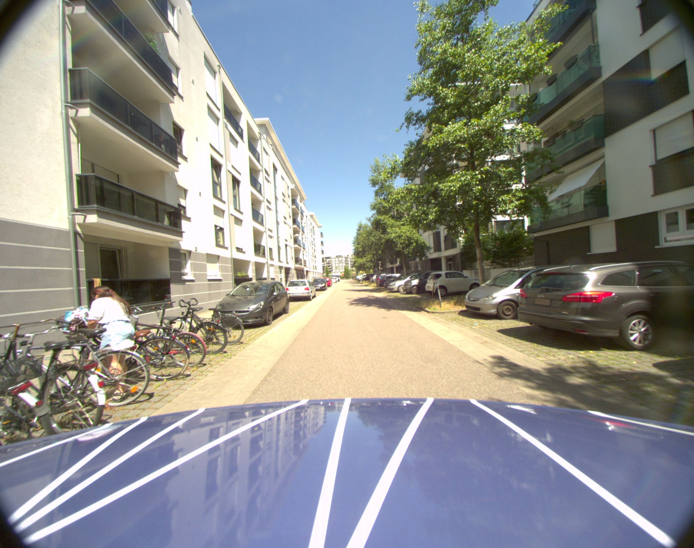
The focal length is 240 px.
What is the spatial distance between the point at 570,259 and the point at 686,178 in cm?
467

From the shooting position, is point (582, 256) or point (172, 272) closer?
point (172, 272)

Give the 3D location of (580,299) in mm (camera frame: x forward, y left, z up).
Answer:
(4203, -4008, -389)

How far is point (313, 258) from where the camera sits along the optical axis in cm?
5473

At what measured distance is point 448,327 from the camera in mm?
7378

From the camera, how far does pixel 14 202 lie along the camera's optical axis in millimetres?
5343

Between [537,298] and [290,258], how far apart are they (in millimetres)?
29501

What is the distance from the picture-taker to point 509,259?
1648 cm

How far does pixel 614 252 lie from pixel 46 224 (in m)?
18.6

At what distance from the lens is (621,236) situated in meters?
9.55

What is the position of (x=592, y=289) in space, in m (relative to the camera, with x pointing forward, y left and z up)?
(4.21, -4.21, -0.22)

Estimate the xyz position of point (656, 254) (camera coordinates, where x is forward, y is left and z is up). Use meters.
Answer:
(8.51, -10.74, 0.78)

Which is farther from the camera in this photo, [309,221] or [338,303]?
[309,221]

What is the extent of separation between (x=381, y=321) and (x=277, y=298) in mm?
3807

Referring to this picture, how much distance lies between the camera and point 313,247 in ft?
189

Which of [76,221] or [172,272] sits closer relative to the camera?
[76,221]

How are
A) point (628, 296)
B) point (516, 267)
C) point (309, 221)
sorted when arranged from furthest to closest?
point (309, 221) > point (516, 267) > point (628, 296)

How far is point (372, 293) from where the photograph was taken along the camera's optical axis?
21326mm

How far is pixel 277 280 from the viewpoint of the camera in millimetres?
25342

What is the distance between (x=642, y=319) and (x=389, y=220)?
17.7m

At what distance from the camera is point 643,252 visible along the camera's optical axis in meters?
8.91

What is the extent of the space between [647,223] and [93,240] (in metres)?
19.3

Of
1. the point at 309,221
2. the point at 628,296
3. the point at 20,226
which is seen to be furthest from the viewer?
the point at 309,221
